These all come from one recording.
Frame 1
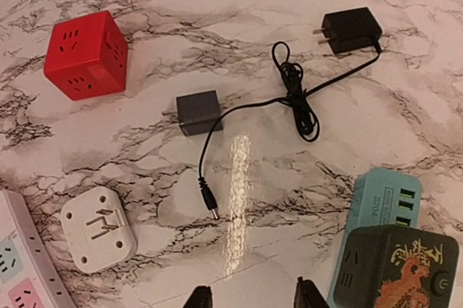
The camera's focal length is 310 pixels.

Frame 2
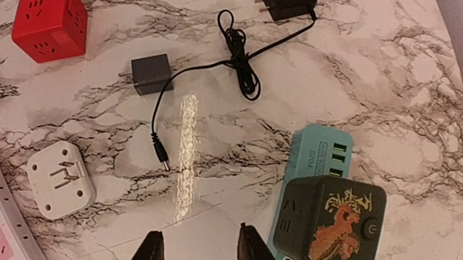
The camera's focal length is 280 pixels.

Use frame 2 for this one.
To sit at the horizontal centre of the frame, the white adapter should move right.
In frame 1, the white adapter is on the left.
